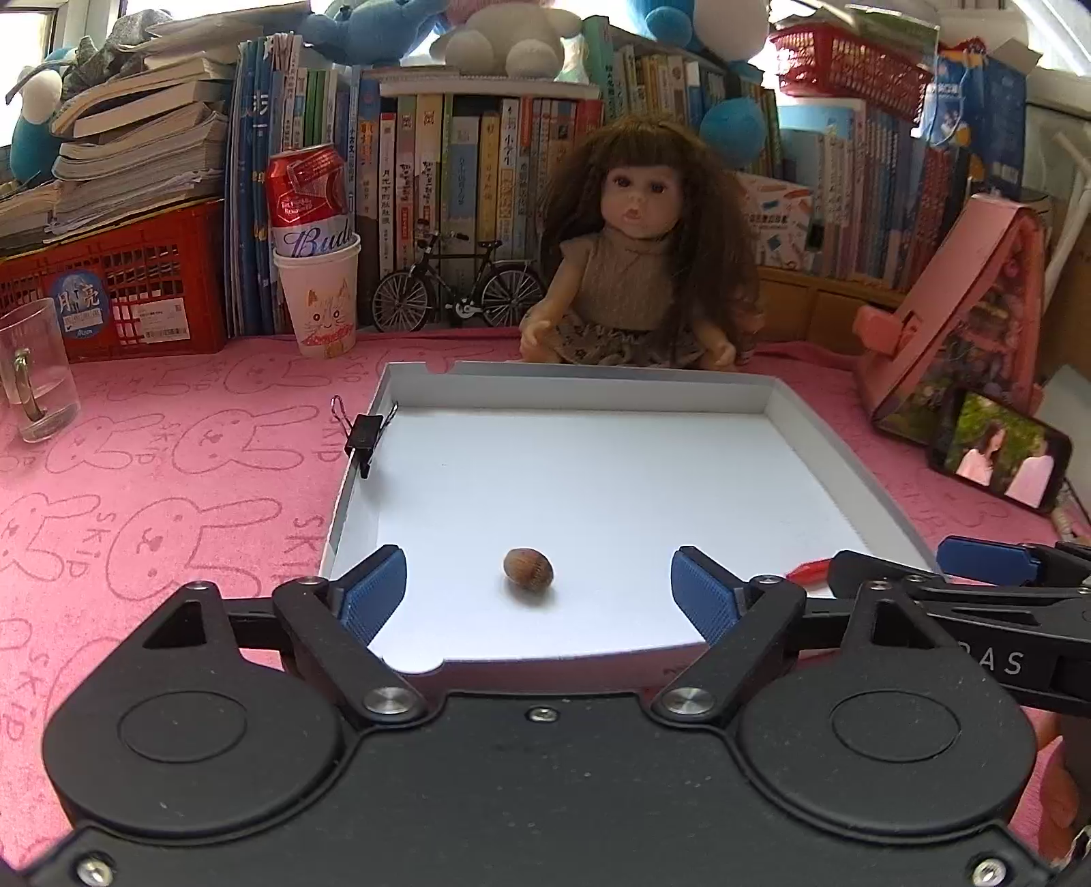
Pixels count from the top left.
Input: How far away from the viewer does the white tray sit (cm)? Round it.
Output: Around 30 cm.
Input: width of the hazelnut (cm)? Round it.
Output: 2 cm or so.
